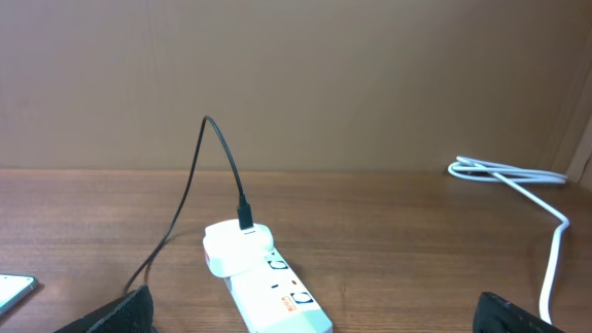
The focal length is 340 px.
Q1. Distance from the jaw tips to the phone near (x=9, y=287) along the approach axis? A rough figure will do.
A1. 19cm

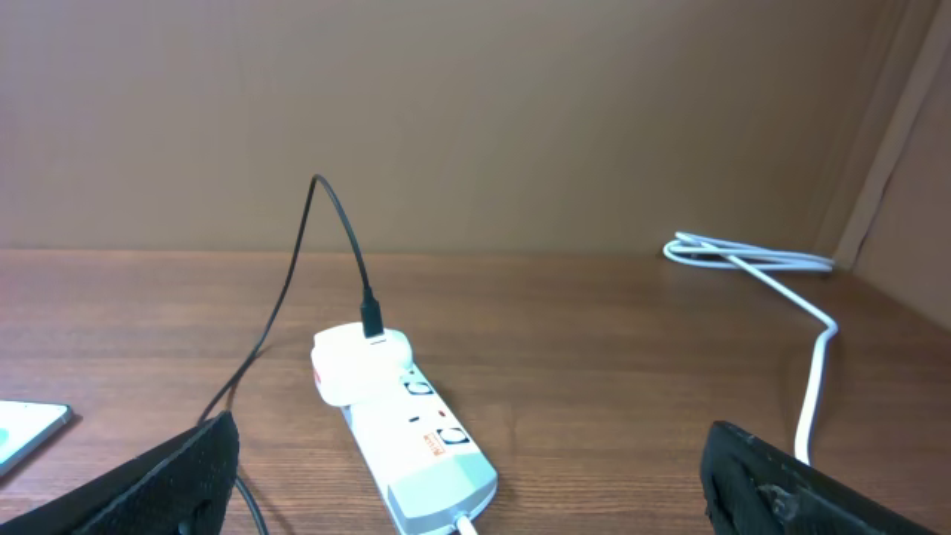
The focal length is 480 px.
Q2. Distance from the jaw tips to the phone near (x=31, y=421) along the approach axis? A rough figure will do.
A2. 19cm

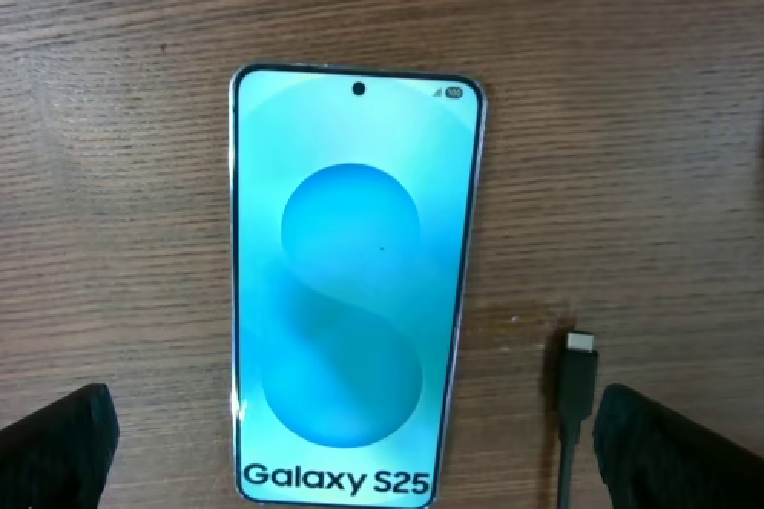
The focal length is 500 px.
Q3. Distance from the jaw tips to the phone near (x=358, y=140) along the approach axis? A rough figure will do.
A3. 7cm

